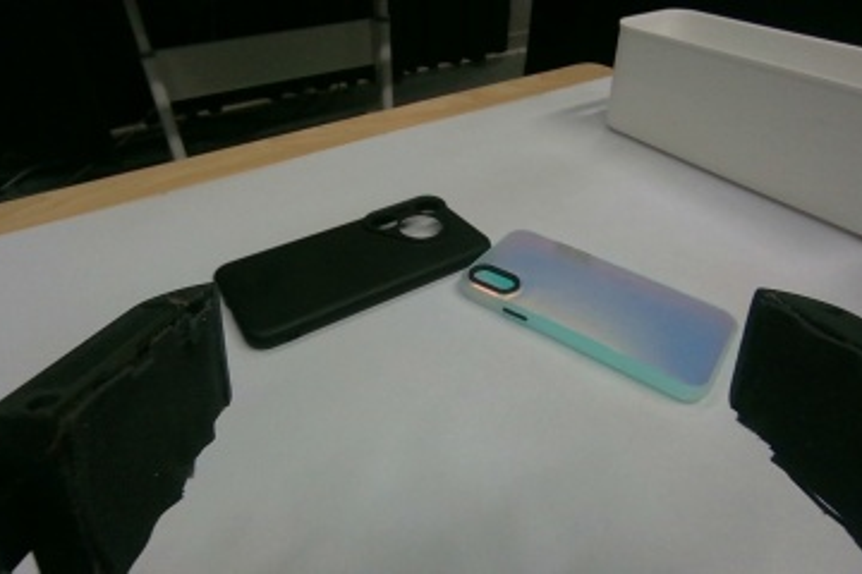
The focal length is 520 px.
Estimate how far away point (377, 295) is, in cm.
30.3
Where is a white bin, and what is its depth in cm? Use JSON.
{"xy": [798, 113], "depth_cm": 36.0}
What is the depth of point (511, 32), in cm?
266.9
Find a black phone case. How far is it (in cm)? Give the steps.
Position in the image: (331, 273)
Opposite edges: (234, 311), (463, 220)
Size in pixels = sqrt((463 - 234)^2 + (311 - 220)^2) = 246 px
Real size ≈ 15.9 cm
Distance from the camera = focal length * real size / size in pixels = 520 * 15.9 / 246 = 33.6 cm
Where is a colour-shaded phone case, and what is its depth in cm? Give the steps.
Position in the image: (630, 321)
Opposite edges: (485, 253), (717, 363)
Size in pixels = sqrt((717 - 485)^2 + (363 - 253)^2) = 257 px
Real size ≈ 14.2 cm
Distance from the camera = focal length * real size / size in pixels = 520 * 14.2 / 257 = 28.7 cm
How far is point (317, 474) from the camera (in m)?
0.222
